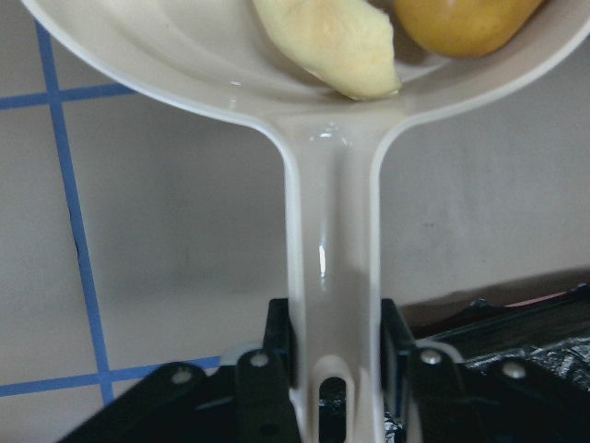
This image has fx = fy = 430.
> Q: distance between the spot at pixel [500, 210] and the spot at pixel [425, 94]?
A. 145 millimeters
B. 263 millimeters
B. 263 millimeters
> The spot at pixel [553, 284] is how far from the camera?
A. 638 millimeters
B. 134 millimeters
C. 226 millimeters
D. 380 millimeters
D. 380 millimeters
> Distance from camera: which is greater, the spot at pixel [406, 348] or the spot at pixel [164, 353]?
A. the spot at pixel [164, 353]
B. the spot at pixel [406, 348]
A. the spot at pixel [164, 353]
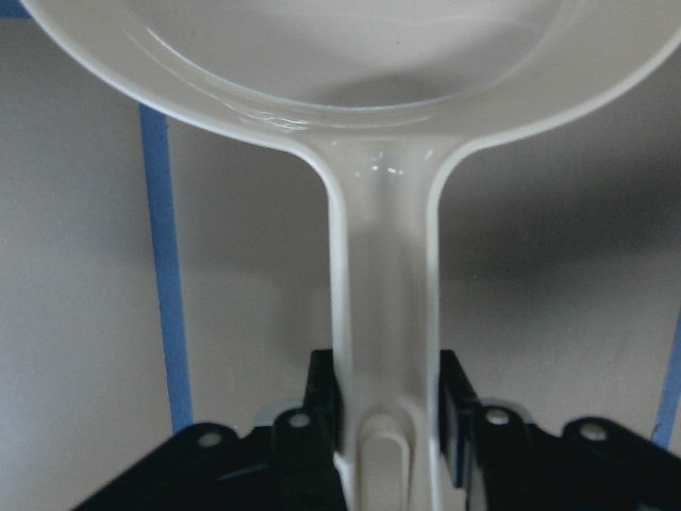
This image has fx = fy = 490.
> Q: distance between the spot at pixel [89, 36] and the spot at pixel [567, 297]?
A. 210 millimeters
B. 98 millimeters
A. 210 millimeters
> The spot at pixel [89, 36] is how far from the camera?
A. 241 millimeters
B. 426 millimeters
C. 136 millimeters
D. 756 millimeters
C. 136 millimeters
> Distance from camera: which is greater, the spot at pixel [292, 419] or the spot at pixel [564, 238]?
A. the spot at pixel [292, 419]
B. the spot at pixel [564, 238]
B. the spot at pixel [564, 238]
